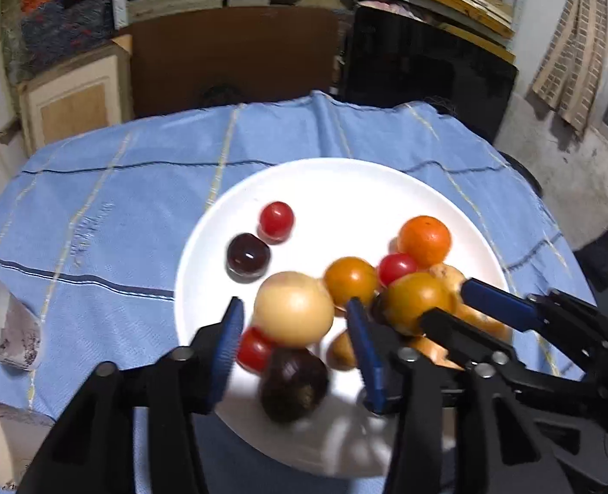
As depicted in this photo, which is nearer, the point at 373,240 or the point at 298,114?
the point at 373,240

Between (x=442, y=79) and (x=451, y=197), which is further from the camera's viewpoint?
(x=442, y=79)

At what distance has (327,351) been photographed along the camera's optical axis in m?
0.168

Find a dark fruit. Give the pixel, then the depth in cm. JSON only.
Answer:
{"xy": [293, 381], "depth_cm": 12.2}

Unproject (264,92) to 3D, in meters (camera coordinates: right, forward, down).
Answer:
(-0.160, 0.950, -0.635)

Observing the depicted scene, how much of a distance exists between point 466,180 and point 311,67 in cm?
88.2

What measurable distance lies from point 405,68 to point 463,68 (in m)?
0.331

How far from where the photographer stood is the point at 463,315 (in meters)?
0.153

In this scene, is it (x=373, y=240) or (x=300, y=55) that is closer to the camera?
(x=373, y=240)

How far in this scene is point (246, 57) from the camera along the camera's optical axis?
2.687ft

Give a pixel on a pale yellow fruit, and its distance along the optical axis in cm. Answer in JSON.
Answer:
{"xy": [293, 307], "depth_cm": 11.5}

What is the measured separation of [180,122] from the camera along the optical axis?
0.322 metres

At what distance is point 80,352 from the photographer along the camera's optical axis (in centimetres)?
13.7

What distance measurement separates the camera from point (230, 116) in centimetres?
33.7

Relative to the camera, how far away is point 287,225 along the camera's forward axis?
201 mm

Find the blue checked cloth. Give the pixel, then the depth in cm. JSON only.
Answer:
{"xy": [104, 221], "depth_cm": 21.3}

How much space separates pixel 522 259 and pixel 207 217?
34.6 cm

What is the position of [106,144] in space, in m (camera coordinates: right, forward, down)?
(-0.291, 0.290, -0.149)

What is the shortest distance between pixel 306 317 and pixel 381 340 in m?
0.038

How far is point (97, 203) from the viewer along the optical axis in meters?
0.226

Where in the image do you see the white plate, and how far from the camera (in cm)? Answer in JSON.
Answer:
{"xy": [342, 187], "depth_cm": 24.4}
